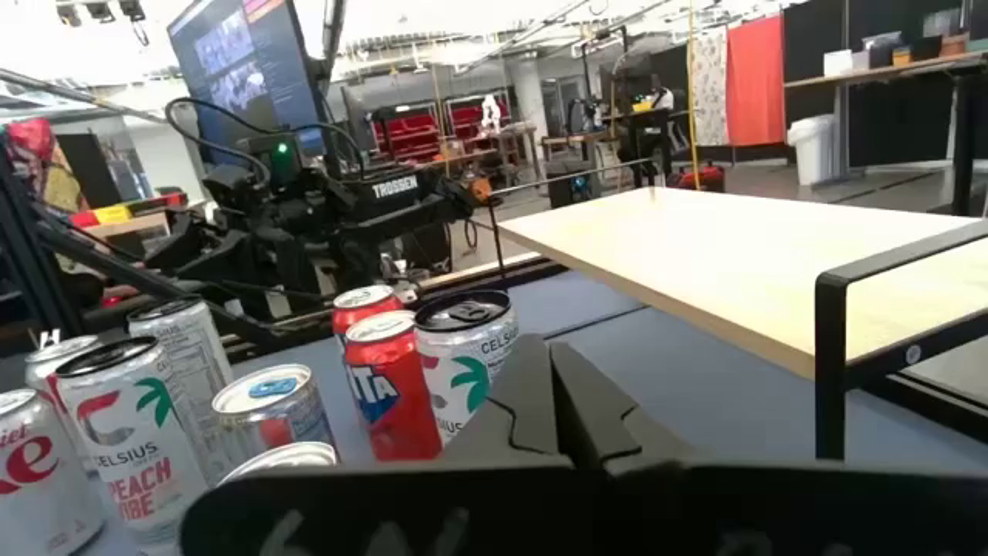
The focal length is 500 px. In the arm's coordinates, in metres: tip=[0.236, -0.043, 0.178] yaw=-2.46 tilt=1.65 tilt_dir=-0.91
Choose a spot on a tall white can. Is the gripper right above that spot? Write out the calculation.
Tall white can: at (121, 402)
Going straight down, the gripper lands: below the image
Offset right in the image ≈ -0.260 m
Offset up in the image ≈ 0.173 m
Image right, in the arm's axes = (cos(yaw), sin(yaw)) = (cos(-2.46), sin(-2.46)) = (-0.777, -0.630)
Image up, in the arm's axes = (-sin(yaw), cos(yaw)) = (0.630, -0.777)
Move = offset right · image right + offset up · image up = -0.260 · (-0.777, -0.630) + 0.173 · (0.630, -0.777) = (0.311, 0.029) m
New position = tip + move = (0.236, -0.043) + (0.311, 0.029) = (0.547, -0.014) m
Distance to move = √(0.311² + 0.029²) = 0.312 m
Lined up (within 0.02 m)? 0.312 ≥ 0.02, so no
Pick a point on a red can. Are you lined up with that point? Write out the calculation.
Red can: at (389, 388)
Going straight down, the gripper lands: below the image
Offset right in the image ≈ -0.112 m
Offset up in the image ≈ 0.226 m
Image right, in the arm's axes = (cos(yaw), sin(yaw)) = (cos(-2.46), sin(-2.46)) = (-0.777, -0.630)
Image up, in the arm's axes = (-sin(yaw), cos(yaw)) = (0.630, -0.777)
Move = offset right · image right + offset up · image up = -0.112 · (-0.777, -0.630) + 0.226 · (0.630, -0.777) = (0.229, -0.105) m
New position = tip + move = (0.236, -0.043) + (0.229, -0.105) = (0.465, -0.148) m
Distance to move = √(0.229² + (-0.105)²) = 0.252 m
Lined up (within 0.02 m)? 0.252 ≥ 0.02, so no
